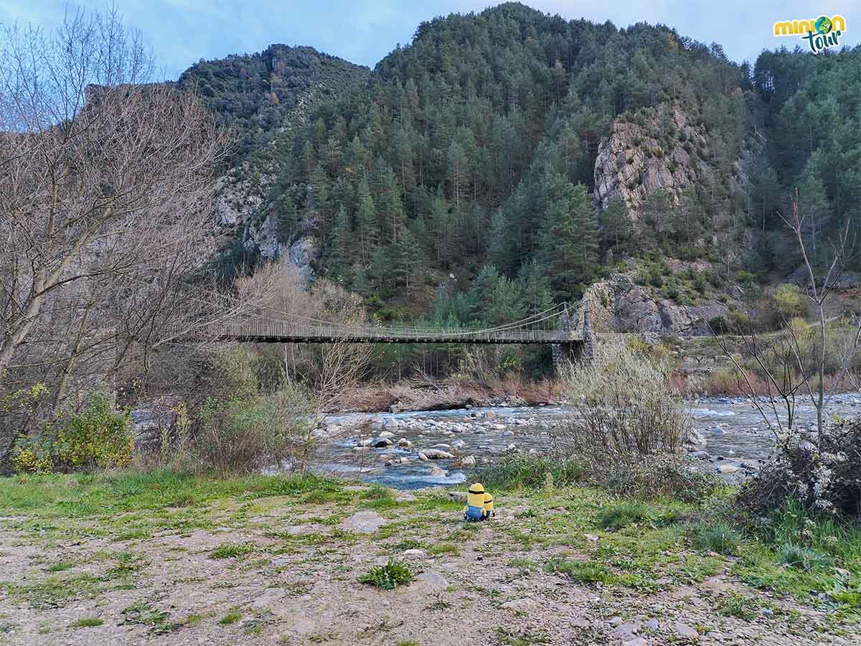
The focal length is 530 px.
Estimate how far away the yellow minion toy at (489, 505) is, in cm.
443.4
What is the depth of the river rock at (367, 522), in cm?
441.4
